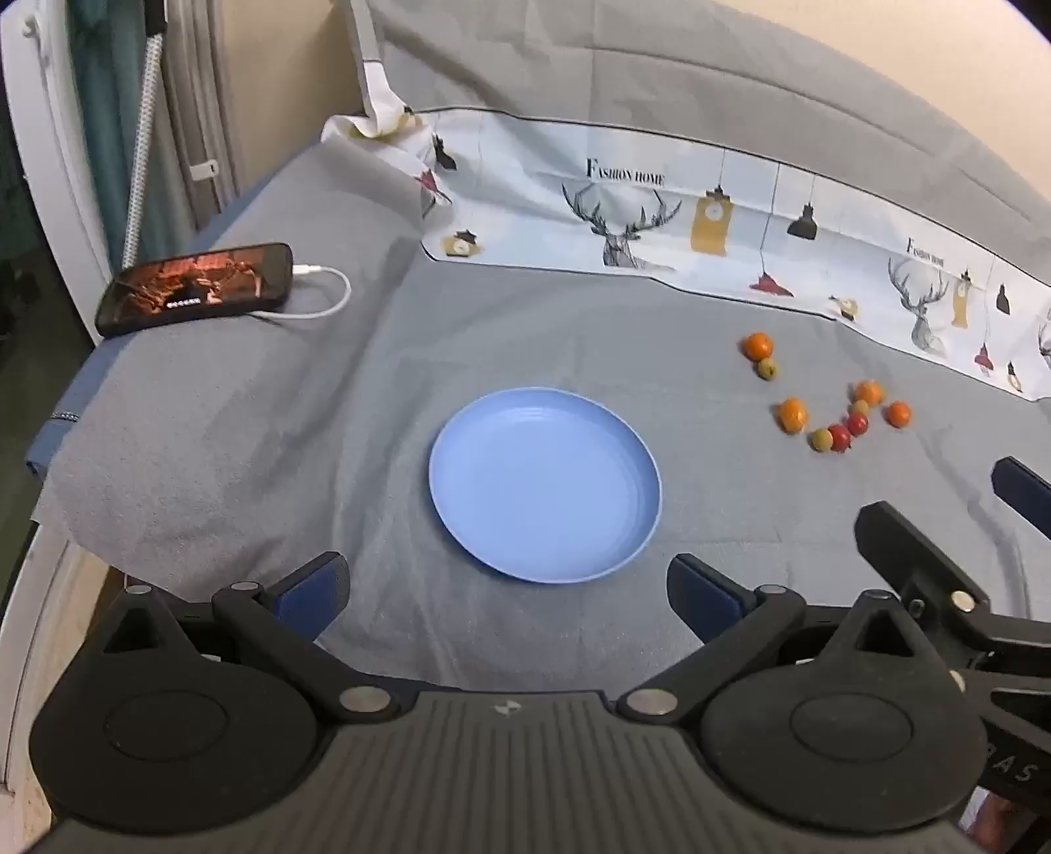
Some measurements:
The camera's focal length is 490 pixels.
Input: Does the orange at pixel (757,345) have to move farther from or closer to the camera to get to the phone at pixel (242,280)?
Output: Closer
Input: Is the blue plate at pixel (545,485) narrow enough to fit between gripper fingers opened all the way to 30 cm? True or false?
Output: True
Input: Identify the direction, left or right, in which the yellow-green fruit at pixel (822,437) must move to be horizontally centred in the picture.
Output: Left
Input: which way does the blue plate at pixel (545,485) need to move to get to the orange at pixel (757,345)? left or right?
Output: Right
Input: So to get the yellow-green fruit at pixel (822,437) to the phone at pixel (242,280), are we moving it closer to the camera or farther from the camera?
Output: Closer
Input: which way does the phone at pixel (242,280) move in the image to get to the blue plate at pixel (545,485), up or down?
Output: Down
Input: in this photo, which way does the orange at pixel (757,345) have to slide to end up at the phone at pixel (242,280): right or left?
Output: Left
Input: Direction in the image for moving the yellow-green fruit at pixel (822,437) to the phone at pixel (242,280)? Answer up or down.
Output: Up
